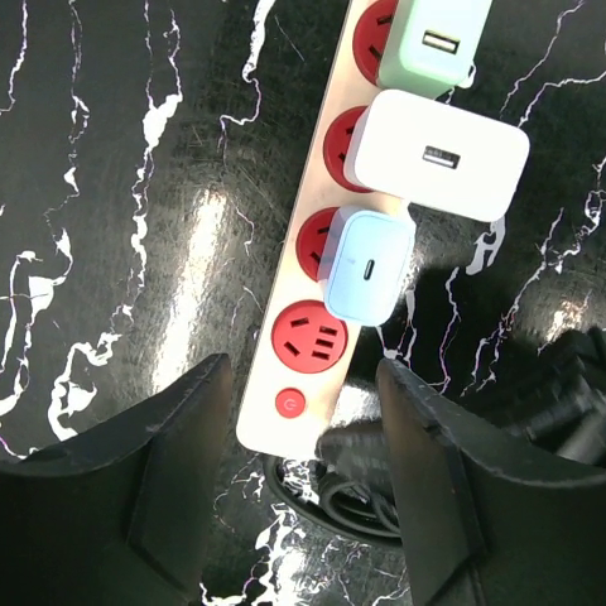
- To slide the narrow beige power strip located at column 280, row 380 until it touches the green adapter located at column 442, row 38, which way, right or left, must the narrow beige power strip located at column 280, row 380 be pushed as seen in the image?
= right
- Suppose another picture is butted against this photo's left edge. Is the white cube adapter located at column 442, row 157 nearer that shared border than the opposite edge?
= no
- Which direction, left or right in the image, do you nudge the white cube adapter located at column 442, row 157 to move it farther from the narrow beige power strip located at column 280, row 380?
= right
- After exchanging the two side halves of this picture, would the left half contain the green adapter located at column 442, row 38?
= yes
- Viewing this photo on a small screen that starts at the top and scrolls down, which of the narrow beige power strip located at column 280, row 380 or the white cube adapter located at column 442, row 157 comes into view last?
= the narrow beige power strip
